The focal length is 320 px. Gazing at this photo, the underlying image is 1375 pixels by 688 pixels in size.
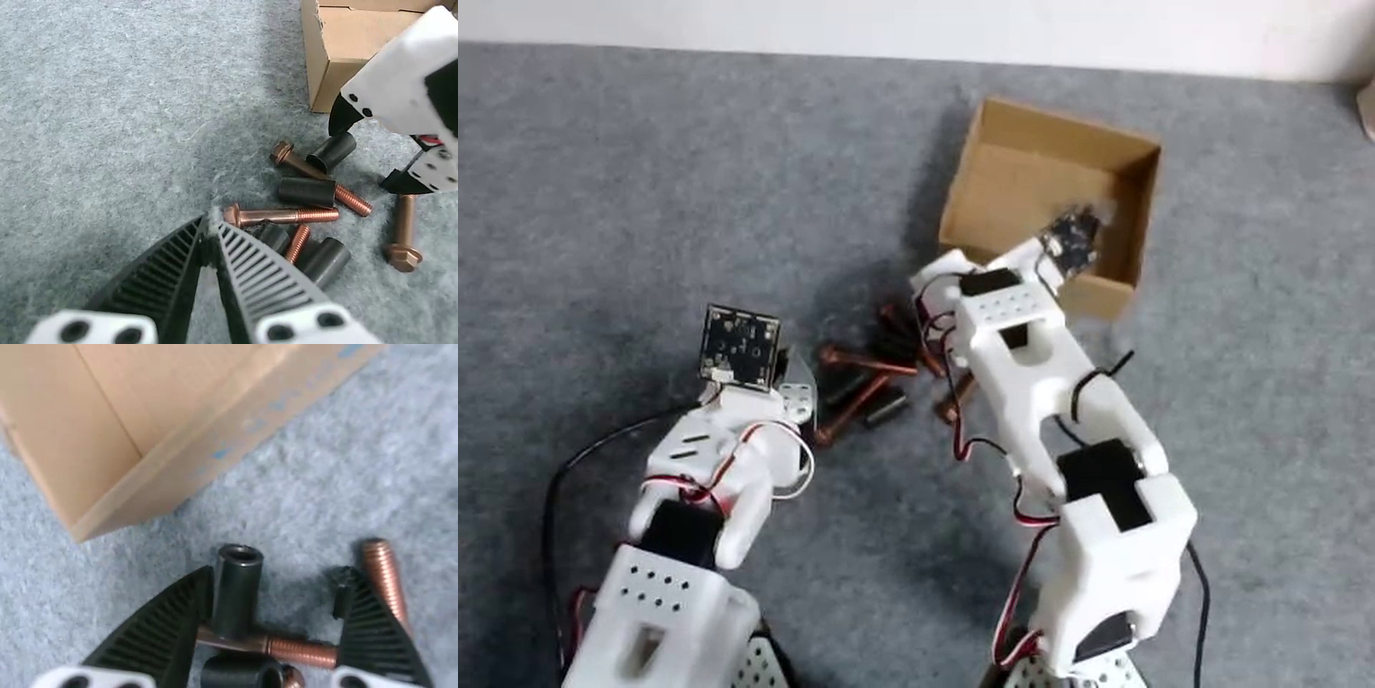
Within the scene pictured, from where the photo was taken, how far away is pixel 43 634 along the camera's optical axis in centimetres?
20.9

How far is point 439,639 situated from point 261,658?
6.2 centimetres

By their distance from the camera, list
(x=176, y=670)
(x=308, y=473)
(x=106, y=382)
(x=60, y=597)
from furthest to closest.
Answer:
1. (x=60, y=597)
2. (x=106, y=382)
3. (x=308, y=473)
4. (x=176, y=670)

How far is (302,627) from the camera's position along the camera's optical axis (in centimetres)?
12.4

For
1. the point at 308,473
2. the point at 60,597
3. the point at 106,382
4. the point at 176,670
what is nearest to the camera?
the point at 176,670

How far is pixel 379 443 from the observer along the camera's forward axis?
0.10 metres

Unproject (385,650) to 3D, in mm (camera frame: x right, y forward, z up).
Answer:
(39, 85, -35)

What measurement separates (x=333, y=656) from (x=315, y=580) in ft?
0.09

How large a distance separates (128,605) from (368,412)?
0.14 m

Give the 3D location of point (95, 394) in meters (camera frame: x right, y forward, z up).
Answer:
(-0.060, 0.137, 0.052)

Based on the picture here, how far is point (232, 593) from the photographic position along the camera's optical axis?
0.12 m

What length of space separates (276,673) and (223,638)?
2.5 centimetres

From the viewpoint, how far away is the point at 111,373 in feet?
0.43

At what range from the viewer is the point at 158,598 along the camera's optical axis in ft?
0.33

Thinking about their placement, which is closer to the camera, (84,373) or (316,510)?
(316,510)

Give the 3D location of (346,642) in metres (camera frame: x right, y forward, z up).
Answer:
(0.030, 0.089, -0.035)

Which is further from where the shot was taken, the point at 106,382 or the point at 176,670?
the point at 106,382

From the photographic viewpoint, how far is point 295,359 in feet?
0.20

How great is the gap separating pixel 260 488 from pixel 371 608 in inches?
2.11

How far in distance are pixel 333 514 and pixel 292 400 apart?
4.1 cm

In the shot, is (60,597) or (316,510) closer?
(316,510)

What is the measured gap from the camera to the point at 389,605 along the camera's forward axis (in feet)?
0.34

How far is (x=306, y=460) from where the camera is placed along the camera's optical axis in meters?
0.11
